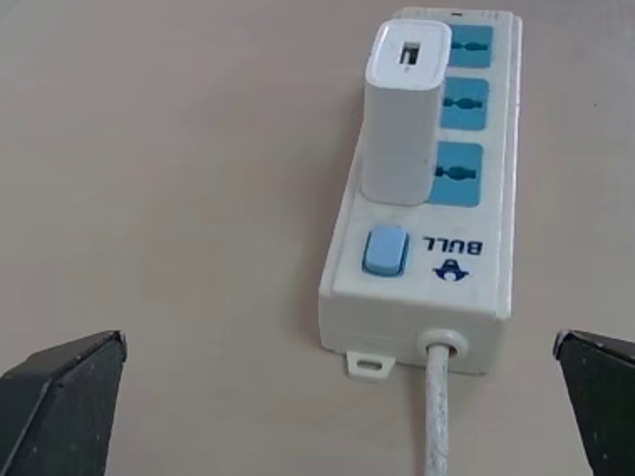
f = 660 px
Does the white charger measure less than 40 millimeters from side to side? Write 1 for yes and 0 for no.
1
